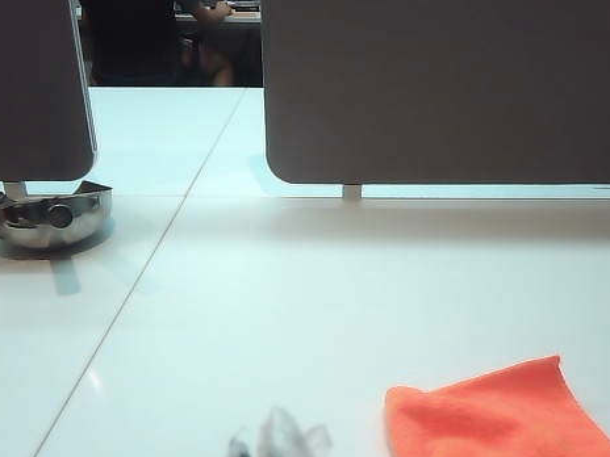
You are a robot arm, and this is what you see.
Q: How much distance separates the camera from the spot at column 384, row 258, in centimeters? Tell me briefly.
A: 57.3 centimetres.
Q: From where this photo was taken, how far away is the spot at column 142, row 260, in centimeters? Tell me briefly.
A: The depth is 57.1 centimetres.
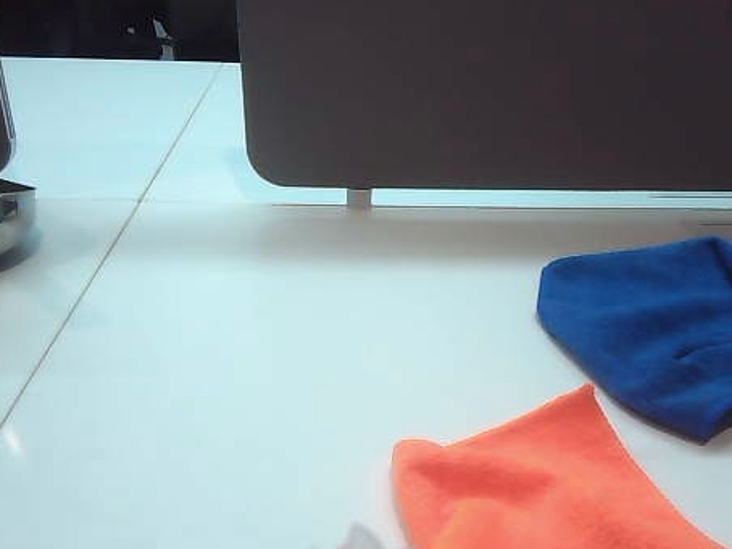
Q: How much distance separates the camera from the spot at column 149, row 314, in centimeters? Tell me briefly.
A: 50.4 centimetres.
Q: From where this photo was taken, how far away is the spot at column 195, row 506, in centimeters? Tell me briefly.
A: The depth is 33.5 centimetres.
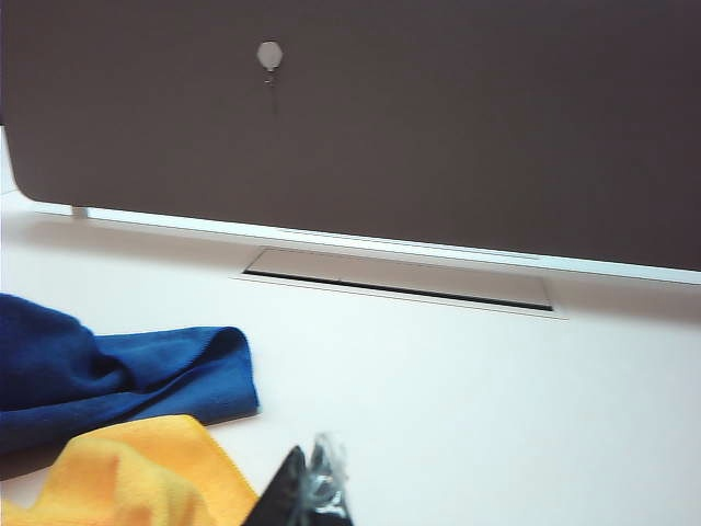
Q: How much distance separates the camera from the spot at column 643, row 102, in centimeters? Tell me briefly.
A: 58.3 centimetres.
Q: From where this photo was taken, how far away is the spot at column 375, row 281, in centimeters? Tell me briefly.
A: The depth is 62.0 centimetres.
